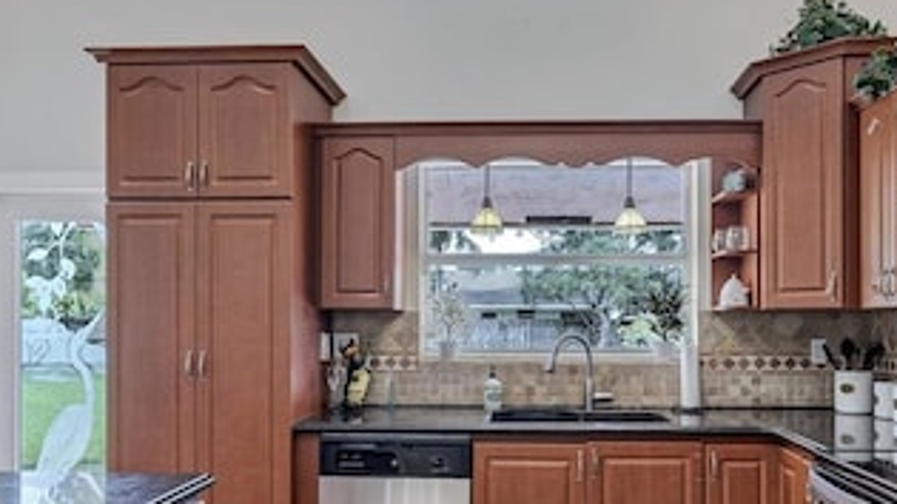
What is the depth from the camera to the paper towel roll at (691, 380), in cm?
394.7
